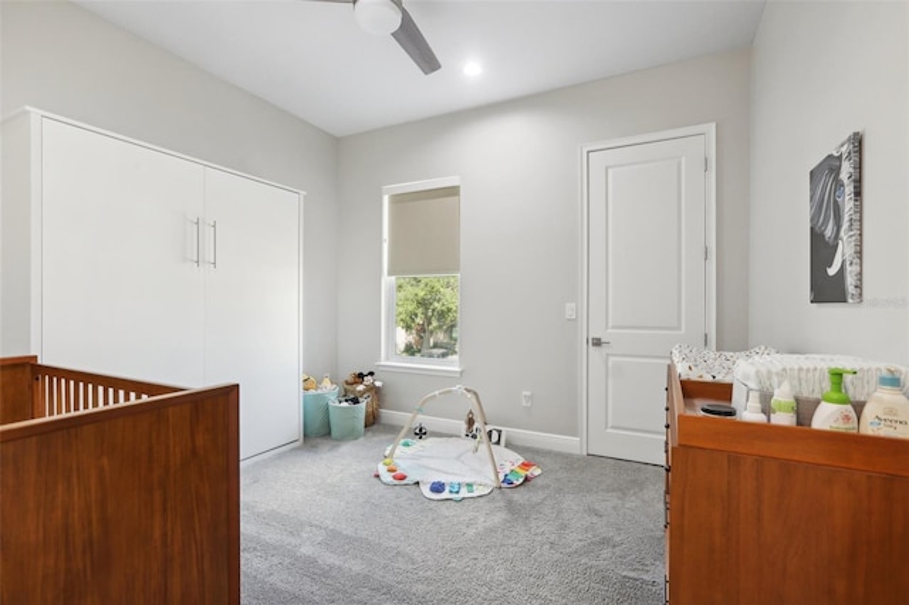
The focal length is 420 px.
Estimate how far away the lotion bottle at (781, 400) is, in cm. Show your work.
Edge pixels: (786, 380), (783, 425)
True size ≈ 8.8 cm
Size in pixels = √((786 − 783)² + (425 − 380)²) = 45 px
Depth = focal length × true size / size in pixels = 420 × 8.8 / 45 = 82.1 cm
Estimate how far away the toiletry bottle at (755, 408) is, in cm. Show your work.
Edge pixels: (754, 389), (754, 422)
True size ≈ 6.4 cm
Size in pixels = 422 − 389 = 33 px
Depth = focal length × true size / size in pixels = 420 × 6.4 / 33 = 81.5 cm
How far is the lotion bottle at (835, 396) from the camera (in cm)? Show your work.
Edge pixels: (834, 367), (834, 430)
True size ≈ 11.5 cm
Size in pixels = 430 − 367 = 63 px
Depth = focal length × true size / size in pixels = 420 × 11.5 / 63 = 76.7 cm
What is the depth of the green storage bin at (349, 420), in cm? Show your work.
Edge pixels: (345, 402), (345, 440)
True size ≈ 29.8 cm
Size in pixels = 440 − 402 = 38 px
Depth = focal length × true size / size in pixels = 420 × 29.8 / 38 = 329.4 cm
